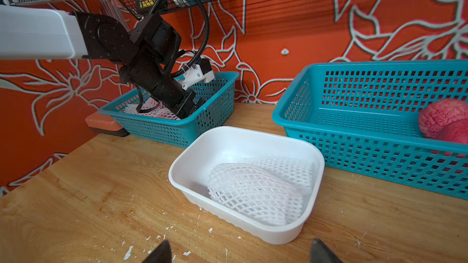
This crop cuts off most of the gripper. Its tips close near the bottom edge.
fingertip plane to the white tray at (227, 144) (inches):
12.0
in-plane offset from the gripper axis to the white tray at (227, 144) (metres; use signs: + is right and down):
(-0.037, 0.080)
